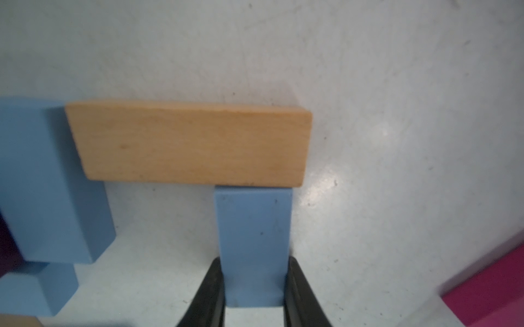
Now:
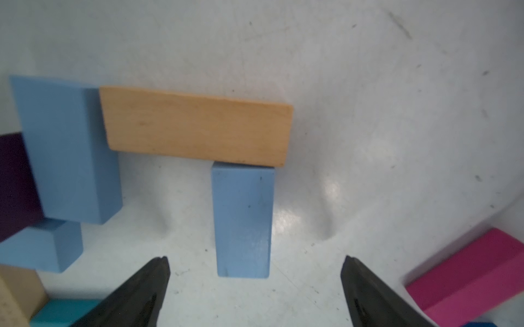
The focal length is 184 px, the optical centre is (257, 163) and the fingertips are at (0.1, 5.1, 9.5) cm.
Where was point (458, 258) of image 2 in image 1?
[505, 264]
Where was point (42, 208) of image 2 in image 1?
[20, 252]
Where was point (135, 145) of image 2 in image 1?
[118, 173]
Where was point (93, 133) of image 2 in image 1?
[65, 163]
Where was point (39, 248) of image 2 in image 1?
[24, 293]
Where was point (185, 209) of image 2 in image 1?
[188, 234]
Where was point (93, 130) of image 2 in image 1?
[65, 159]
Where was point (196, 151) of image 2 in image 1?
[194, 175]
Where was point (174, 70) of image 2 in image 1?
[160, 75]
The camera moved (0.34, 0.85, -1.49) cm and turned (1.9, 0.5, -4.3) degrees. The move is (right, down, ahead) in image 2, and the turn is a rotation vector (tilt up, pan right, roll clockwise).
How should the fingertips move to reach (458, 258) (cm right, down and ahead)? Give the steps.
Same point in image 1: (505, 264)
Lens distortion: small
Corrected for the turn = (505, 264) rotated by (-1.9, -0.5, 4.3) degrees = (497, 289)
Shift in x = 497 - 458 = 39 px
Pixels from centre = 497 - 257 = 240 px
Depth = (focal length * move right - pixels from centre * move ahead) / shift = (184 * 0.34 - 240 * (-1.49)) / 39 = (62.56 - (-357.6)) / 39 = 420.16 / 39 = 10.8 cm
Right of the camera ≈ 11.9 cm
Down from the camera ≈ 5.2 cm
Offset = (right, down, depth) - fingertips = (11.9, 5.2, 10.8) - (0.1, 5.1, 9.5) = (11.8, 0.1, 1.3) cm
Would closing now pinch that exact spot? no
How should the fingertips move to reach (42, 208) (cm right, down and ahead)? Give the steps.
Same point in image 1: (20, 252)
Lens distortion: small
Corrected for the turn = (20, 252) rotated by (-1.9, -0.5, 4.3) degrees = (6, 242)
Shift in x = 6 - 42 = -36 px
Pixels from centre = 6 - 257 = -251 px
Depth = (focal length * move right - pixels from centre * move ahead) / shift = (184 * 0.34 - (-251) * (-1.49)) / (-36) = (62.56 - 373.99) / (-36) = -311.43 / (-36) = 8.7 cm
Right of the camera ≈ -10.3 cm
Down from the camera ≈ 2.0 cm
Offset = (right, down, depth) - fingertips = (-10.3, 2.0, 8.7) - (0.1, 5.1, 9.5) = (-10.4, -3.1, -0.8) cm
Would closing now pinch that exact spot? no
